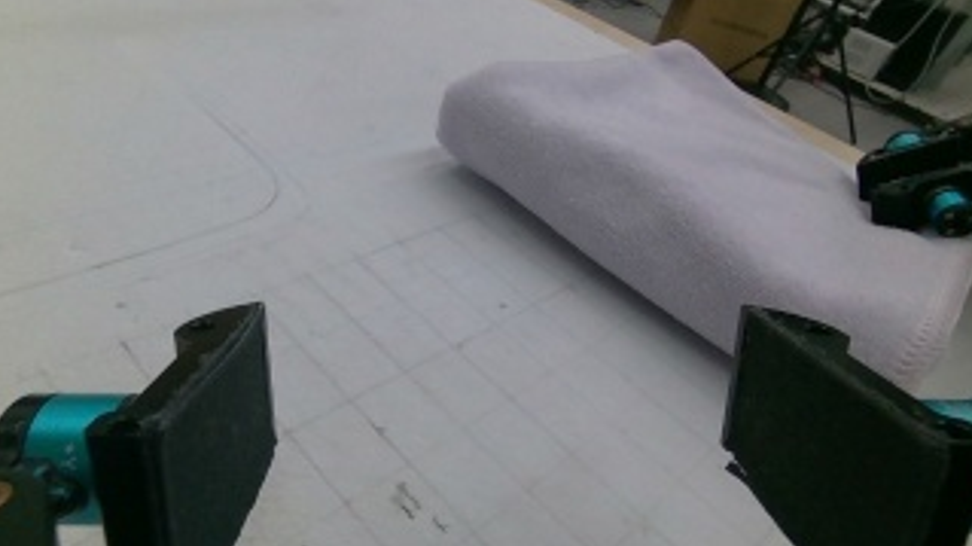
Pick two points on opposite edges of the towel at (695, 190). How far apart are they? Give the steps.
Actual span ≈ 17.8 cm
Endpoints: (501, 64), (940, 350)
Span in pixels = √((940 - 501)² + (350 - 64)²) = 524 px
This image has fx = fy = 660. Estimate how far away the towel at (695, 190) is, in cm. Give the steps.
Depth = focal length · actual span / span in pixels = 660 · 17.8 / 524 = 22.4 cm
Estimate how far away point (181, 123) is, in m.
0.261
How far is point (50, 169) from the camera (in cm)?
22.1
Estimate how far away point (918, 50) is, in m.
2.805
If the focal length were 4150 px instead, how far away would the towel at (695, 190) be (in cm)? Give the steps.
Depth = focal length · actual span / span in pixels = 4150 · 17.8 / 524 = 141.0 cm
